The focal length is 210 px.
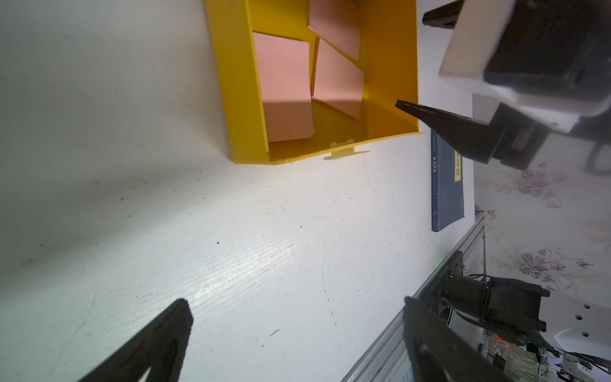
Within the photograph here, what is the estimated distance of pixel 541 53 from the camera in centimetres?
7.3

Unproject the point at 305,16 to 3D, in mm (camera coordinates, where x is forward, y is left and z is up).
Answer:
(203, -3, 153)

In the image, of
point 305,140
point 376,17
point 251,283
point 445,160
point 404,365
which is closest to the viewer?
point 251,283

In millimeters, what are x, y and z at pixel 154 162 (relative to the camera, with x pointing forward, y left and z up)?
(138, 95, 16)

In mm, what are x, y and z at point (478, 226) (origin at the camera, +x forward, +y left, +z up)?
(607, -500, -101)

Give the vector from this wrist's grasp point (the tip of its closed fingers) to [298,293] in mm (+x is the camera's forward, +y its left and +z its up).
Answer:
(120, 4, -48)

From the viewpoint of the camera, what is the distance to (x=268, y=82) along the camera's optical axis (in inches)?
7.07

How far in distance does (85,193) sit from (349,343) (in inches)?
11.67

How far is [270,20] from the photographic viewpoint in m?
0.180

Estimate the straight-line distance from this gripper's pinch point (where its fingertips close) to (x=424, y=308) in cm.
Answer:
5.0

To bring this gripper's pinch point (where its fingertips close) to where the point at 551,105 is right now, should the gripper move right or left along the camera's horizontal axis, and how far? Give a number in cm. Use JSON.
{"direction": "right", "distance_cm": 9.2}

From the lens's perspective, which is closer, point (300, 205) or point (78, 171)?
point (78, 171)

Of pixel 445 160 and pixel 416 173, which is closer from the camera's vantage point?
pixel 416 173

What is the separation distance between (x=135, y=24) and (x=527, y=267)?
0.923 metres

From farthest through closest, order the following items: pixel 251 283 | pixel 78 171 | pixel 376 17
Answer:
pixel 376 17
pixel 251 283
pixel 78 171

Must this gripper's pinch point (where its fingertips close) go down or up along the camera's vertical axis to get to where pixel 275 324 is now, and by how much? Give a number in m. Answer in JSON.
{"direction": "down", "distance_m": 0.069}

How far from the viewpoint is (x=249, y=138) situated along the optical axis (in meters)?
0.134

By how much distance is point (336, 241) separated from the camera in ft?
0.809

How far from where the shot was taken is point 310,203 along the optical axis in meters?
0.219

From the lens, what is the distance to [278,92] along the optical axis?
186 millimetres

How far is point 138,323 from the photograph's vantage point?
0.136 m

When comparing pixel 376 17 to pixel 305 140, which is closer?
pixel 305 140

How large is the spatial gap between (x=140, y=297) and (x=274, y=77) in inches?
7.08

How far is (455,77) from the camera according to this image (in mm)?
95

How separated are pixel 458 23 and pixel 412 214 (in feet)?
1.016

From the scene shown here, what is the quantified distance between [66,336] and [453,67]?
236 millimetres
